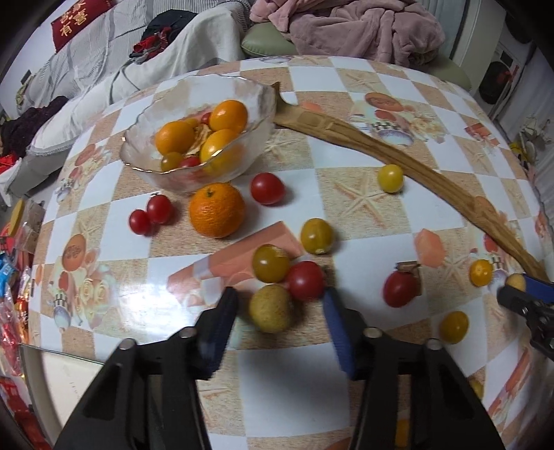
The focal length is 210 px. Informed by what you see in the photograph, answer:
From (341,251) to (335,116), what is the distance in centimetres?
14.5

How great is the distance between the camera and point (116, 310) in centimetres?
12.3

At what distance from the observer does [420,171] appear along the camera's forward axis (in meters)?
0.150

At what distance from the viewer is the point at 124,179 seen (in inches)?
6.84

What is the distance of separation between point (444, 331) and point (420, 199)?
0.107m

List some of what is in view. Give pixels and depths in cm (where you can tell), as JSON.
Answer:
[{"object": "red tomato", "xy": [306, 280], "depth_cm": 11.1}, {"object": "olive tomato", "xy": [271, 263], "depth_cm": 11.7}, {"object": "pink blanket", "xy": [346, 27]}, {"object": "glass bowl", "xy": [145, 152]}, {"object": "tan longan", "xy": [271, 307], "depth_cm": 10.4}, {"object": "loose orange", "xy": [217, 209], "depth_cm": 12.2}]

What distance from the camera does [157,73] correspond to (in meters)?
0.571

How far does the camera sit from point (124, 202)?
0.162 m

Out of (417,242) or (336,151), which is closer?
(417,242)

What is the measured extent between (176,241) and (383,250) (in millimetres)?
148

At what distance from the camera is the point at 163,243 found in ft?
0.471

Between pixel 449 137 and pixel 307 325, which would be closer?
pixel 307 325

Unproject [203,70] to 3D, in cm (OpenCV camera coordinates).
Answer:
(-11.5, -25.1, 23.5)

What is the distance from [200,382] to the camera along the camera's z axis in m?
0.106

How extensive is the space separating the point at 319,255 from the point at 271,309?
5.0 cm

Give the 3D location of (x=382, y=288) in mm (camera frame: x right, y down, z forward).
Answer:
(67, 34, 125)

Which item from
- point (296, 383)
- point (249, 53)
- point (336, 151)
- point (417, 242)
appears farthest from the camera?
point (249, 53)

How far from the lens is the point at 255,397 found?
103 mm
